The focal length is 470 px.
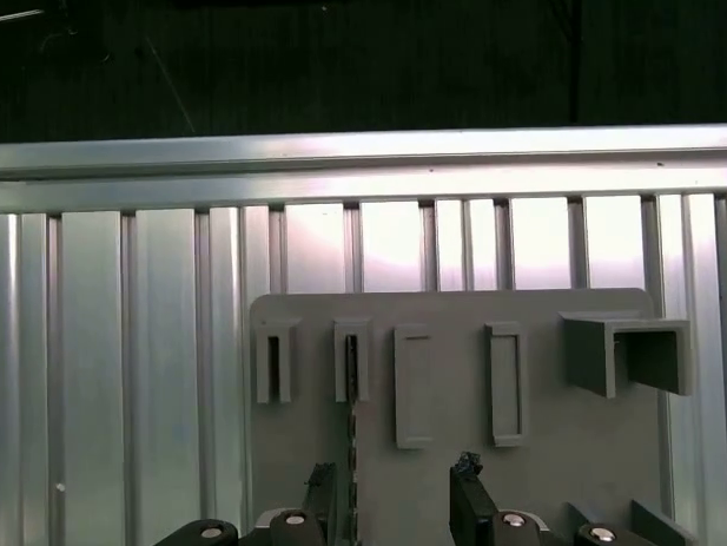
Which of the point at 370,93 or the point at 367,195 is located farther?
the point at 370,93

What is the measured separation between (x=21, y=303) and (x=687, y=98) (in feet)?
4.37

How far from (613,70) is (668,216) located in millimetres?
1031

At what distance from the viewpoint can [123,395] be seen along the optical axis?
0.790 ft

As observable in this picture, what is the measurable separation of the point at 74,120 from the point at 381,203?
1.08m

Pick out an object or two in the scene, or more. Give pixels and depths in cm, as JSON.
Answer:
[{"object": "grey holder tray", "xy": [561, 464], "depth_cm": 23.7}]

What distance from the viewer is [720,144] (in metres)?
0.25

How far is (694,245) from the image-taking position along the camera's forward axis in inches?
9.87

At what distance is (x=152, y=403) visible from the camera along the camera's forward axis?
0.24 m

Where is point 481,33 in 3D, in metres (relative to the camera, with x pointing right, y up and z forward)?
(0.271, 0.551, 1.078)

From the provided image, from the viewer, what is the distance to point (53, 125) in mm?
1043

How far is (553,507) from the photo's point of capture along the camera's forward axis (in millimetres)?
236

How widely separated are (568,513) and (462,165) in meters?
0.19

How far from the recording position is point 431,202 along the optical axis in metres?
0.25

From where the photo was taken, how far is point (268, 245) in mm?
246

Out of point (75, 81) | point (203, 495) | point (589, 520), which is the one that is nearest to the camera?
point (589, 520)

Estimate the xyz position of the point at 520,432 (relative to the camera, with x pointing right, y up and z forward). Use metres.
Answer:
(0.076, -0.077, 0.226)

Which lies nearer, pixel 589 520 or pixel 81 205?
pixel 589 520
